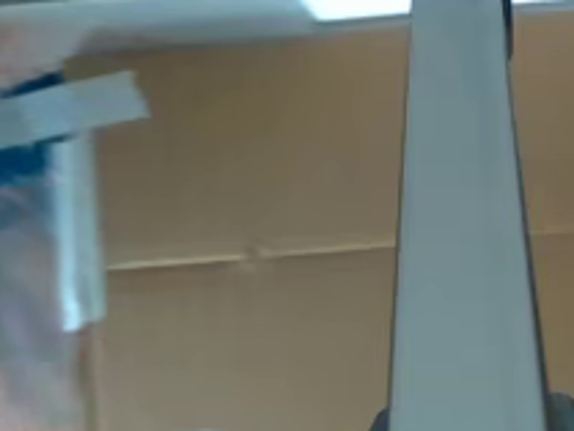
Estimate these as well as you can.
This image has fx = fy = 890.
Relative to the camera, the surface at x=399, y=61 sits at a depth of 33.9 in.
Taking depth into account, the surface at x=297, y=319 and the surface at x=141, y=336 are 6.0 in apart.
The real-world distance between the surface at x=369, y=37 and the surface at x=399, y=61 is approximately 1.6 in.
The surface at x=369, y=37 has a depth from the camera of 34.3 in.
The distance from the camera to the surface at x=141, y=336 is 35.7 in.
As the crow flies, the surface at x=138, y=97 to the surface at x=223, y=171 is 4.6 in.
